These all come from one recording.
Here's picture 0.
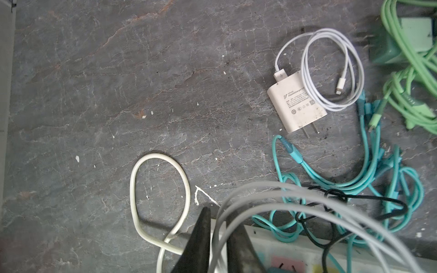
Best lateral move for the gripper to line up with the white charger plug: right.
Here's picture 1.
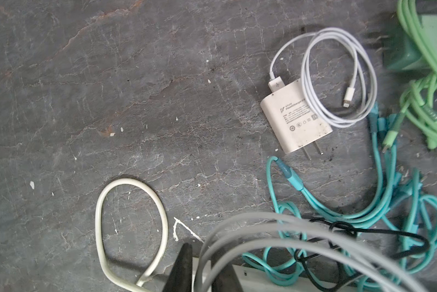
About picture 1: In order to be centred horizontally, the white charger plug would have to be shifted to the left.
